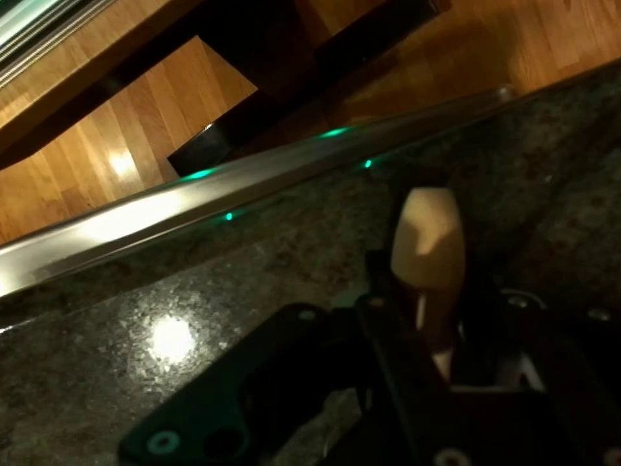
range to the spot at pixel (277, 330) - 11.5 cm
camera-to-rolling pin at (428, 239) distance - 14.3 cm
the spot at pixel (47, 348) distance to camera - 20.6 cm
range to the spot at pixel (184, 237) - 19.9 cm
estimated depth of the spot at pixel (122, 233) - 24.6 cm
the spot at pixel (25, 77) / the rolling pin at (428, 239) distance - 35.3 cm
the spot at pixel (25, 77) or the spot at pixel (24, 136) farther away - the spot at pixel (24, 136)
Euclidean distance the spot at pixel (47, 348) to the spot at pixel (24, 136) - 28.5 cm
